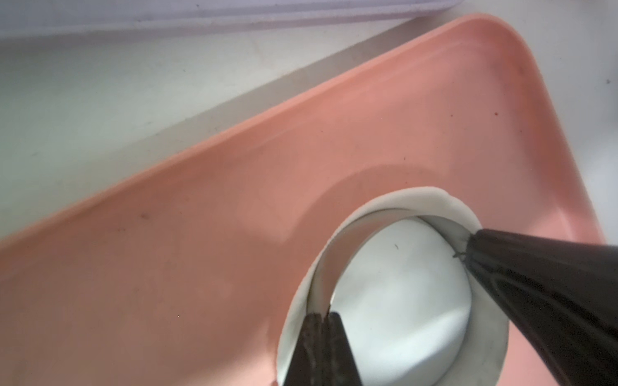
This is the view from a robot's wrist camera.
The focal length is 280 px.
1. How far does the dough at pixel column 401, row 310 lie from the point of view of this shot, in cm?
Somewhere near 12.4 centimetres.
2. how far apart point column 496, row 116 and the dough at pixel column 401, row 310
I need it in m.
Best guess: 0.102 metres.
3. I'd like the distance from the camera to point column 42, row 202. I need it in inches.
Estimated at 3.9 inches.
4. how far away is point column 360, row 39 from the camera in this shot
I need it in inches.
It's about 4.6 inches away.
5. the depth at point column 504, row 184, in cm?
The depth is 13.7 centimetres.
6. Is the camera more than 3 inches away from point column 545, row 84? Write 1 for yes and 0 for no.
1
